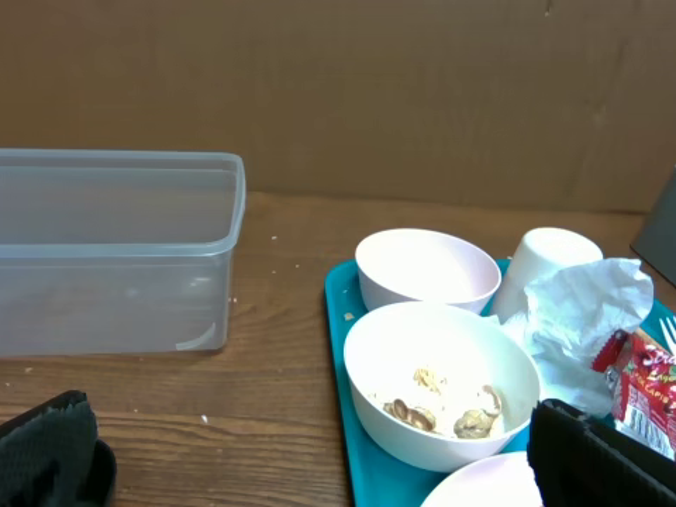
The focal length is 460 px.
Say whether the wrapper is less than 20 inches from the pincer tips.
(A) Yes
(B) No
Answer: A
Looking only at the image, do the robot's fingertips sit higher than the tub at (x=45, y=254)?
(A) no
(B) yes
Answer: A
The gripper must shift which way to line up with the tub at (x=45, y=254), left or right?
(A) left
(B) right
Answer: A
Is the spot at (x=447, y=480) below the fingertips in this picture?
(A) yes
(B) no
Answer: A
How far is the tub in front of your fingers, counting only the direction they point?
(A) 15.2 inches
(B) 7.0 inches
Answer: B
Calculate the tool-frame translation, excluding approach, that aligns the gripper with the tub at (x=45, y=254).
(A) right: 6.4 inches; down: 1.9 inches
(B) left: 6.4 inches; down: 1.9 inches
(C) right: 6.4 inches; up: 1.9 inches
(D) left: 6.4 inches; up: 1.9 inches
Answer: B
